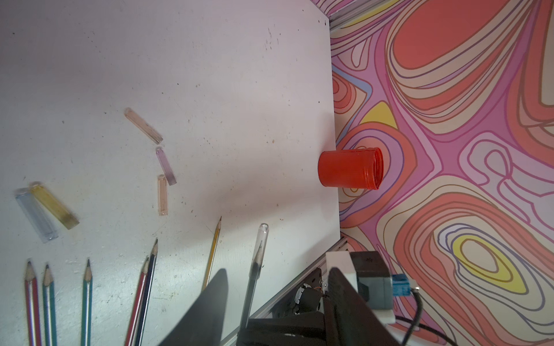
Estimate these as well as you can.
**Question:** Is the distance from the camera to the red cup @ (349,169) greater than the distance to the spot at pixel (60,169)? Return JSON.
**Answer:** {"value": true}

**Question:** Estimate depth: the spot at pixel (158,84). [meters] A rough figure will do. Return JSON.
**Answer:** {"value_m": 0.26}

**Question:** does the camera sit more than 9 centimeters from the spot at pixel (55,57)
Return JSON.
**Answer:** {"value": true}

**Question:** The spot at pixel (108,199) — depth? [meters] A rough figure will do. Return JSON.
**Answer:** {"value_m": 0.22}

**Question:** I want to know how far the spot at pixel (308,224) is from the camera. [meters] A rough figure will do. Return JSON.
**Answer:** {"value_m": 0.53}

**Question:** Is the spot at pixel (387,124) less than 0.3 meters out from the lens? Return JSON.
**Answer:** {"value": false}

